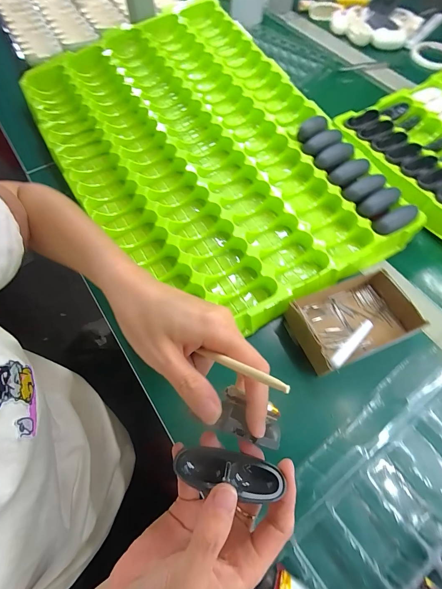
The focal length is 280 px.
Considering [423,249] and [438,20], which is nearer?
[423,249]

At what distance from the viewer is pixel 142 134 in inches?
17.94

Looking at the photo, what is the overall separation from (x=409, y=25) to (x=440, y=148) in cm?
35.6

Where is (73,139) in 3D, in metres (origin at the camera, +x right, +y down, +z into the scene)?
(-0.230, -0.240, 0.443)

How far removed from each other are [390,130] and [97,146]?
46.0 cm

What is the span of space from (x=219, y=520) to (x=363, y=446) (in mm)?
165

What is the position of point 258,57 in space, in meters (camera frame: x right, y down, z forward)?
(0.063, -0.404, 0.497)

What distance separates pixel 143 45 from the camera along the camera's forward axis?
0.509 meters

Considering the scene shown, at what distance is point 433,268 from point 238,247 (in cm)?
29.9

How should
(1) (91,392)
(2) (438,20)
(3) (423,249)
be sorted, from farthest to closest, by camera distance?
(2) (438,20)
(3) (423,249)
(1) (91,392)

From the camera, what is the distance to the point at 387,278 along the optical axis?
327mm

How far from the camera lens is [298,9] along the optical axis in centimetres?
67.7

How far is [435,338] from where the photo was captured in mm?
335

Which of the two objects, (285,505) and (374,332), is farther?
(374,332)

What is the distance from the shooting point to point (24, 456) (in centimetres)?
19.9

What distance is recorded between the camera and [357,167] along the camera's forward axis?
39.8cm

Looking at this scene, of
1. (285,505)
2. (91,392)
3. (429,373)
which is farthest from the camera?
(91,392)

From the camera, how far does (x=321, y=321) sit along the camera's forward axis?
327mm

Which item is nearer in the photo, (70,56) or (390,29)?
(70,56)

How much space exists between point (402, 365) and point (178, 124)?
18.28 inches

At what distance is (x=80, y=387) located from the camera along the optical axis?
0.360 m

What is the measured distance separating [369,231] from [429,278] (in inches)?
6.00

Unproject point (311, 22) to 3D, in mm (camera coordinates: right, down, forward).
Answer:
(207, -621, 674)
